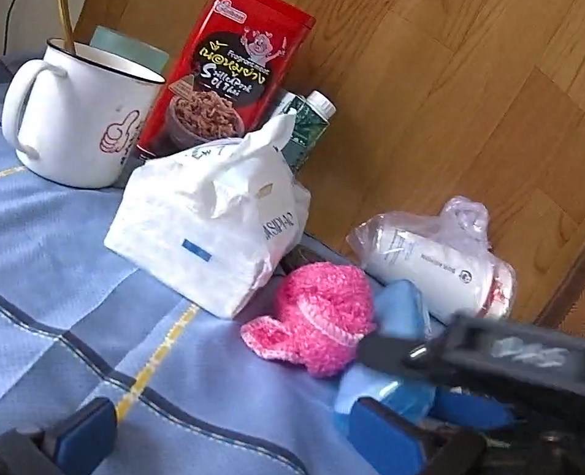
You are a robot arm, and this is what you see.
Estimate the camera's range to the surface at column 94, row 363. Give it in cm. Number only. Answer: 15.8
Give me the range from the camera to the surface at column 131, row 252. Give it in cm. Number only. Answer: 23.3
Now determine: the surface at column 416, row 252 or the surface at column 87, row 376, which is farther from the camera? Answer: surface at column 416, row 252
What depth would a depth sensor at the camera report for the surface at column 468, row 291 (cm)? Number only. Answer: 42.7
Which one is farther, camera-wise: the surface at column 186, row 366 or the surface at column 500, row 68? Answer: surface at column 500, row 68
Checking: how far is the surface at column 131, row 252 from the surface at column 416, row 252 (cm)? Number only. Answer: 29.3
